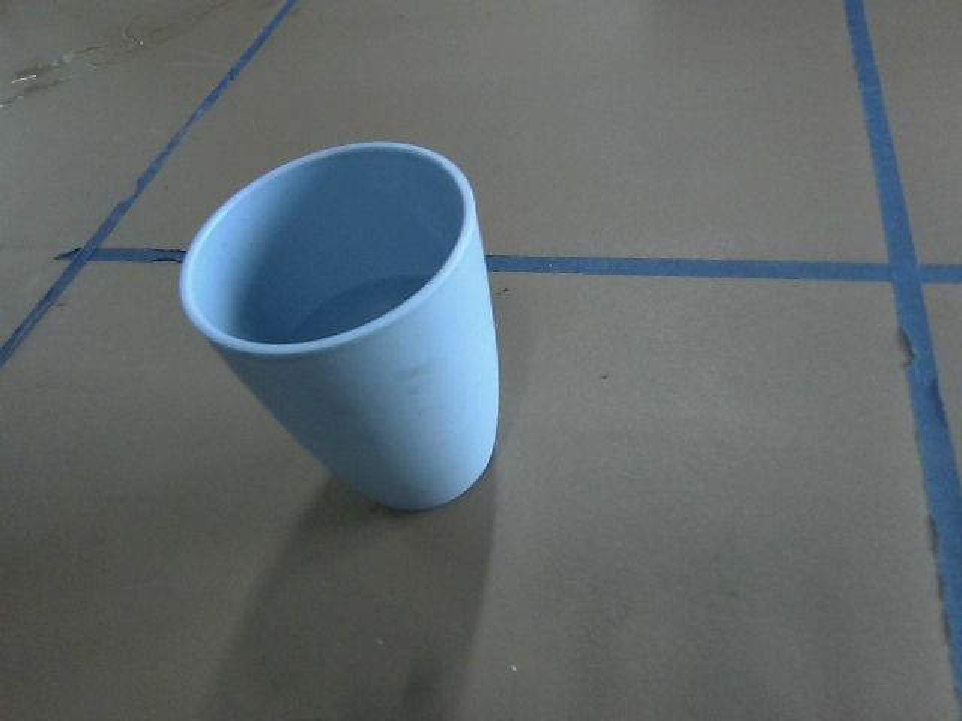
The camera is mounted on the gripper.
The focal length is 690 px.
* **the cup max extent:** 11 centimetres
* **the cup depth estimate:** 23 centimetres
* **the cup measured width:** 7 centimetres
